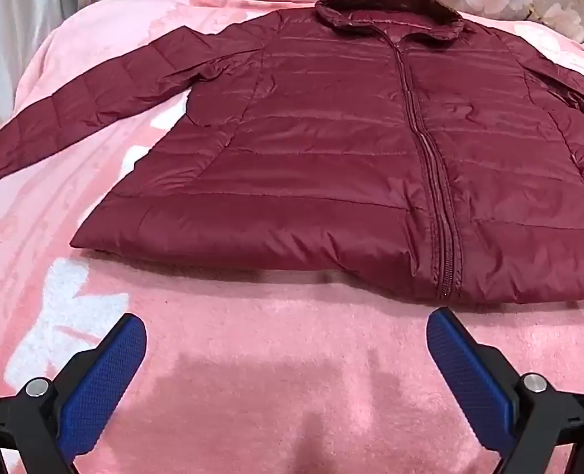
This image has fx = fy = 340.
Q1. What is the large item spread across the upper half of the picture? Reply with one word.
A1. Jacket

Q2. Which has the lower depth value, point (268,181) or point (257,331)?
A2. point (257,331)

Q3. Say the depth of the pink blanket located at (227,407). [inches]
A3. 6.4 inches

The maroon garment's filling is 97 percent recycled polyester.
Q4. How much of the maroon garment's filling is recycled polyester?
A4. 97 percent

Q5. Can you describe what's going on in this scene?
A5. A maroon quilted jacket is laid out on a pink fabric surface with pale patterned patches, its sleeves stretched out to the sides. Two black and blue gripper fingers reach in from the bottom corners, near the jacket's lower hem.

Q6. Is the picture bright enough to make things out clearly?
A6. Yes, the scene is evenly and brightly lit, so things are easy to make out.

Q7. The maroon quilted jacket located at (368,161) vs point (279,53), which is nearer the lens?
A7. the maroon quilted jacket located at (368,161)

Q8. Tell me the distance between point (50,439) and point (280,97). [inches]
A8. 13.7 inches

